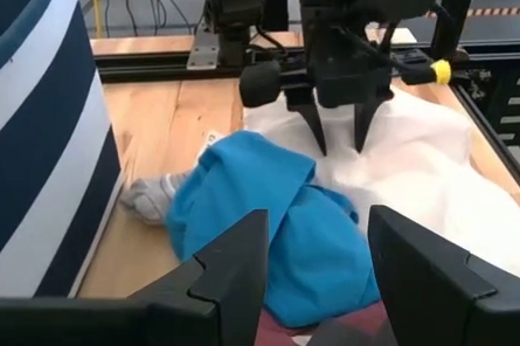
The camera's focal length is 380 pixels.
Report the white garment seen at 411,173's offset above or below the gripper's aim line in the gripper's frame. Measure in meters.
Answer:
down by 0.108m
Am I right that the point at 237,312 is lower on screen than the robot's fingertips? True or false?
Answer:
true
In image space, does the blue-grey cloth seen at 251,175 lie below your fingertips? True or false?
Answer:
false
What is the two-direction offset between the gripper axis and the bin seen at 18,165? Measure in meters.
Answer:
left by 0.174m, then down by 0.026m
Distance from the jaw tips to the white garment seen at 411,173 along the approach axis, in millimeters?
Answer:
302mm
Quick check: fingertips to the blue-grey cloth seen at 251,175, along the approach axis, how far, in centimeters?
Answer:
22.7cm
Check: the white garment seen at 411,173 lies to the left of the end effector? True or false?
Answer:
false
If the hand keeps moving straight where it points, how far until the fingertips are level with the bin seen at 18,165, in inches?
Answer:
4.5in
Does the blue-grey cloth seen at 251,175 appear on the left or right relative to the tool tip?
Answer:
left
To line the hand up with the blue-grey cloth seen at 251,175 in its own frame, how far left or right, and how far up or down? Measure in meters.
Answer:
left by 0.046m, then down by 0.080m
